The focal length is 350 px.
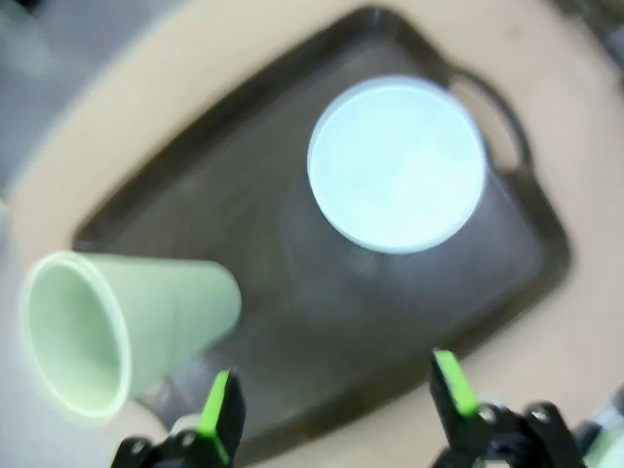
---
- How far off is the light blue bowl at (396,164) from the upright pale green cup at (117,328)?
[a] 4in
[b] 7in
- b
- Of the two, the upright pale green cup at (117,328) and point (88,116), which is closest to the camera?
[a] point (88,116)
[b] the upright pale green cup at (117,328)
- b
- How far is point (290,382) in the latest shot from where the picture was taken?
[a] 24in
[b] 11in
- b
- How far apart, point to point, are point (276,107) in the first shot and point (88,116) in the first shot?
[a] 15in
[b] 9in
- b
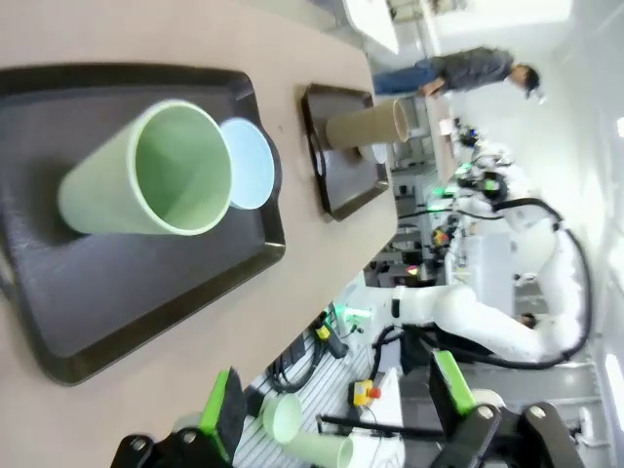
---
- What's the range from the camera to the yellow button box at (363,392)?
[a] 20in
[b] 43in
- b
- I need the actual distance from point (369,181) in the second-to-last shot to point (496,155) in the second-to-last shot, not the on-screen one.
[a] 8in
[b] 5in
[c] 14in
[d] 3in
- b
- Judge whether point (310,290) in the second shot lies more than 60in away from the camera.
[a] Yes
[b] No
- b
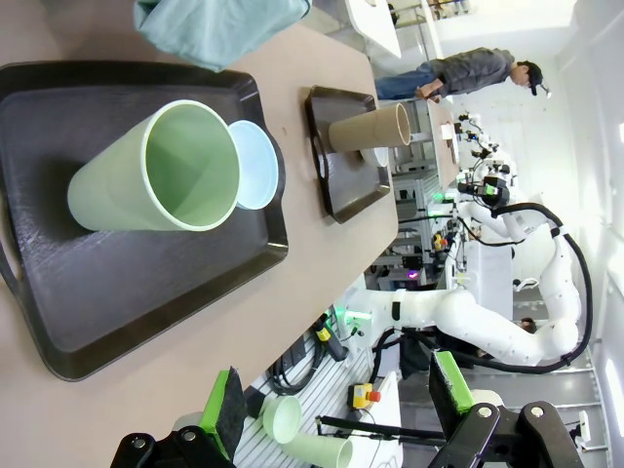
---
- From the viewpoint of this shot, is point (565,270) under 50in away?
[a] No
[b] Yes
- b
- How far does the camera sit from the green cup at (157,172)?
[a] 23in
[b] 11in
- b
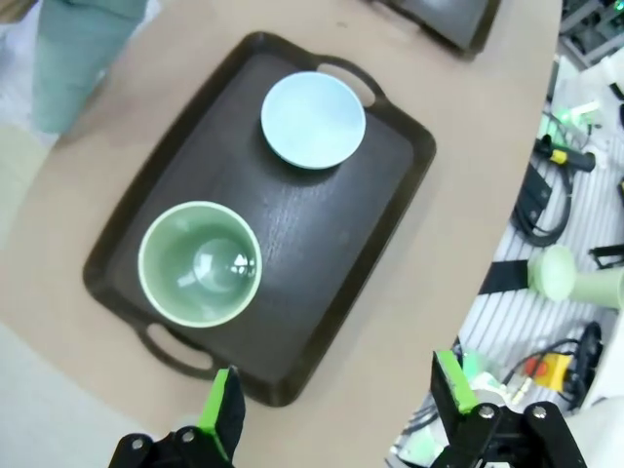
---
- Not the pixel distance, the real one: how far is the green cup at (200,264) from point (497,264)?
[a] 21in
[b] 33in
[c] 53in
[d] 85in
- a
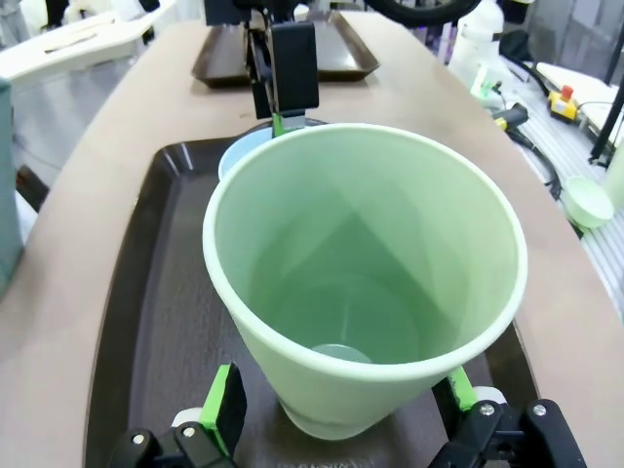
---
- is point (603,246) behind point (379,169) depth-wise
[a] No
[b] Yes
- b
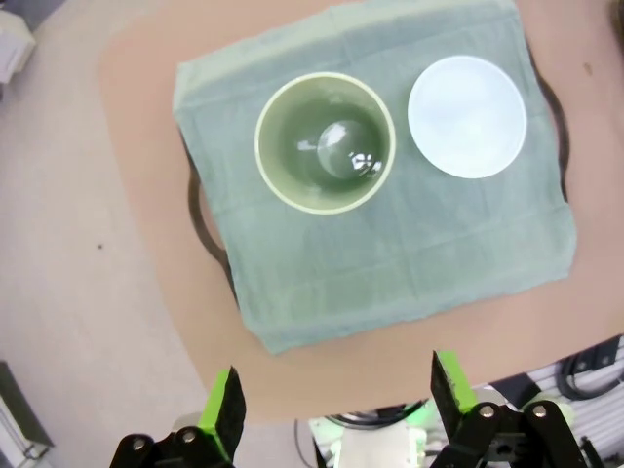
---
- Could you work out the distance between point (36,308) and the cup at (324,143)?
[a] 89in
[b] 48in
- a
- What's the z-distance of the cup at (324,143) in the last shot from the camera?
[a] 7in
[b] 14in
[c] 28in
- b
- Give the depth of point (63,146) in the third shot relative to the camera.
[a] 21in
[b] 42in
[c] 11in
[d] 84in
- c
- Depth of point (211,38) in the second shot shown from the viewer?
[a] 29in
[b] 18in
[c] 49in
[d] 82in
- b
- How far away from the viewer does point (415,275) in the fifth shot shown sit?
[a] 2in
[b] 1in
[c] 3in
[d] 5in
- d
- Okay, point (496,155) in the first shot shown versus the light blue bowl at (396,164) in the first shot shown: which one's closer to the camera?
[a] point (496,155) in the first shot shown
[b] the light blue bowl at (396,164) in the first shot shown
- b
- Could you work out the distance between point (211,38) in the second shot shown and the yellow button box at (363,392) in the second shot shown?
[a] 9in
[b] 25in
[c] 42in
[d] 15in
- c
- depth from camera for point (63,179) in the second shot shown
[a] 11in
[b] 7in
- a
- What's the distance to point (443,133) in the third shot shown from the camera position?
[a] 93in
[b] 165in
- a
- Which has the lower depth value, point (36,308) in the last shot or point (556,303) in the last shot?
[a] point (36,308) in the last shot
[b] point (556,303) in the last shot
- b
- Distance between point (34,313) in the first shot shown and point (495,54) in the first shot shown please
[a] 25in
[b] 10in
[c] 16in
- c
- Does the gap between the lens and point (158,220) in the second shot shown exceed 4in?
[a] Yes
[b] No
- a
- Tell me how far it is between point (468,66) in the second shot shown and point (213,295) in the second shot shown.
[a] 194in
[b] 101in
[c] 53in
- b
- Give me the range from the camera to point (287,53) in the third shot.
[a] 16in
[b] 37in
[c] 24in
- c
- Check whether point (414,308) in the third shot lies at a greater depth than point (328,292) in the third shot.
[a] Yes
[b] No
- a
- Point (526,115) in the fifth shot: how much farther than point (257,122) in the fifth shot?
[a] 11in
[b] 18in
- a
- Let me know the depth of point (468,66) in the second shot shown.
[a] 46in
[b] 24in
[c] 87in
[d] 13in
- c
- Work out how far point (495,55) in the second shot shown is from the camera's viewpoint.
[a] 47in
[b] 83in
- b
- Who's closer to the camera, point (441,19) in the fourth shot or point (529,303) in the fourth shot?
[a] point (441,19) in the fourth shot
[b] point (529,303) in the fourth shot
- a
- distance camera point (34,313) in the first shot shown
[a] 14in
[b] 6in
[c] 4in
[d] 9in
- b
